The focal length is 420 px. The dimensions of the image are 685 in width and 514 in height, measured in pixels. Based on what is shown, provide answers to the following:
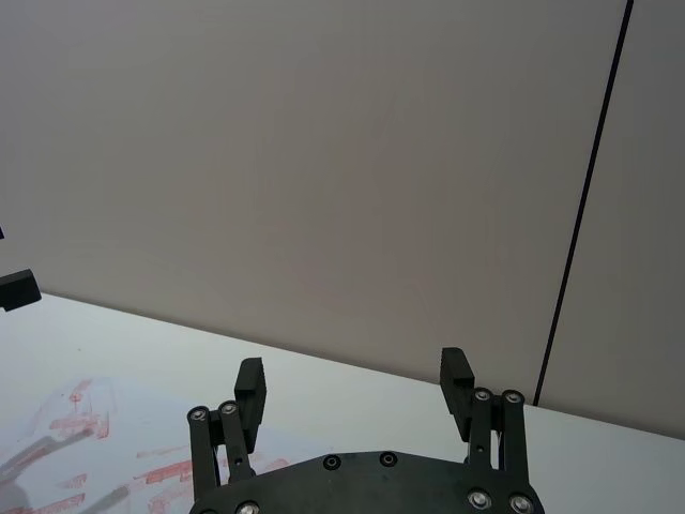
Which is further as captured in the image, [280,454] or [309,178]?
[309,178]

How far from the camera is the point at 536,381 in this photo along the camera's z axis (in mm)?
453

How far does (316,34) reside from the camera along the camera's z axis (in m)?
0.415

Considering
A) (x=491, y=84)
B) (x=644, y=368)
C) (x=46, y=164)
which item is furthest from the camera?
(x=46, y=164)

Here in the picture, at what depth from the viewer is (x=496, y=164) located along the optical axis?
0.403 m

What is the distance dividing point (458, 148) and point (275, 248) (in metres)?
0.228

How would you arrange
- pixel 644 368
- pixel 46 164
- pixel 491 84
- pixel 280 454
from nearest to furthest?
1. pixel 280 454
2. pixel 491 84
3. pixel 644 368
4. pixel 46 164

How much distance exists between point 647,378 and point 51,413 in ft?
1.897

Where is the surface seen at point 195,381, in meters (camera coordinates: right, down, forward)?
(-0.156, 0.130, 0.438)

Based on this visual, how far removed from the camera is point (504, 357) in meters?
0.453

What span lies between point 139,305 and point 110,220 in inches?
4.67

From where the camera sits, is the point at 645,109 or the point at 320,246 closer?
the point at 645,109

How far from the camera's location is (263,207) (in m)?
0.478

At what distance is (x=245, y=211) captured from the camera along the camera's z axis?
1.593 ft

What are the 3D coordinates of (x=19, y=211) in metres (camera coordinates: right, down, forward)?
(-0.445, -0.063, 0.570)

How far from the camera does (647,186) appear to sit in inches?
14.76

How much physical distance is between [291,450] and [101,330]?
308 millimetres

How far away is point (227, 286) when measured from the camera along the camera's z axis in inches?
20.44

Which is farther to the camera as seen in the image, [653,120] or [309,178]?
[309,178]

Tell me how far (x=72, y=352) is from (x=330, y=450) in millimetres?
320

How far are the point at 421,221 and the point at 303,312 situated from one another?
177 millimetres

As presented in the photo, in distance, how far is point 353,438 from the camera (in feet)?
1.240

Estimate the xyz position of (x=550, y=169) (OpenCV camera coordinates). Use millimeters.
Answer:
(193, -82, 393)
